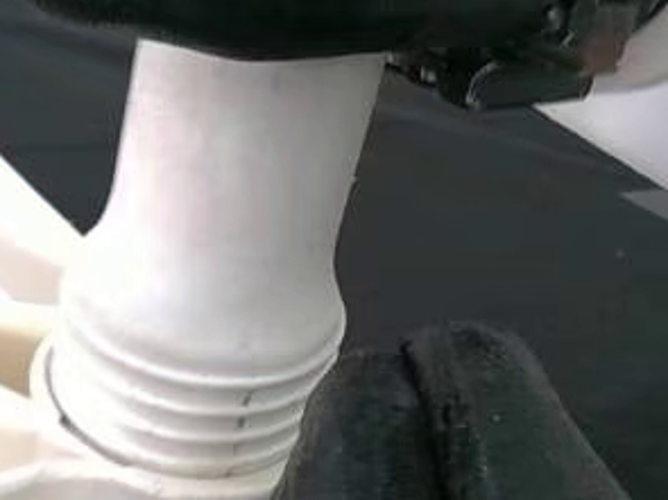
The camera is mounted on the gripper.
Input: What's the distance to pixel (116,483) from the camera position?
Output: 6.4 in
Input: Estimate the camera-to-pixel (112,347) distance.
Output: 6.1 in
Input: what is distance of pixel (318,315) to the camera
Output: 6.4 in
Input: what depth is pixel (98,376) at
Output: 6.3 in
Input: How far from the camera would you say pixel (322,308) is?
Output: 6.4 in
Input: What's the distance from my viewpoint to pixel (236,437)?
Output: 6.4 in
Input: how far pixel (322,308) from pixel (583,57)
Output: 2.5 in
